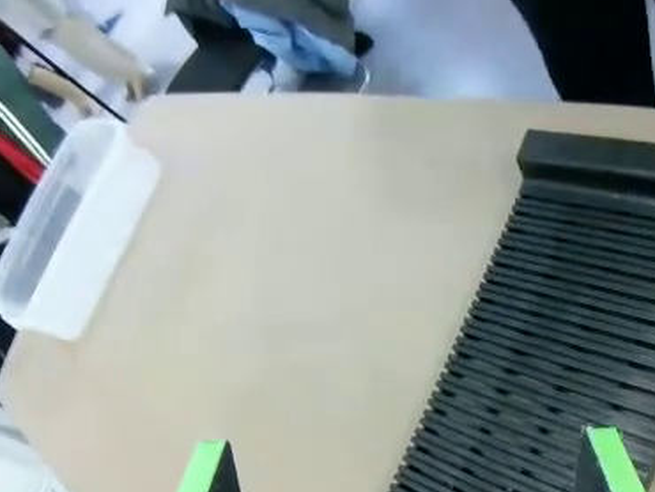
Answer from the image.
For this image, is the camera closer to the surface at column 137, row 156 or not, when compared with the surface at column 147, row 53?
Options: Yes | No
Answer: Yes
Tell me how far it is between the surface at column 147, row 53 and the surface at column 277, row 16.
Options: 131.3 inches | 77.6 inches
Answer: 77.6 inches
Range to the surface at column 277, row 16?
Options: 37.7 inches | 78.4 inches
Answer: 78.4 inches
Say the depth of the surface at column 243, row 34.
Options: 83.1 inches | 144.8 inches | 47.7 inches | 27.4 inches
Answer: 83.1 inches
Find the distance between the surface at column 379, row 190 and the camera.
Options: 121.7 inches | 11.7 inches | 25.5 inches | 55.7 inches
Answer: 25.5 inches
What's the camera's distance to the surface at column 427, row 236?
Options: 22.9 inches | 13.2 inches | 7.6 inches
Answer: 22.9 inches
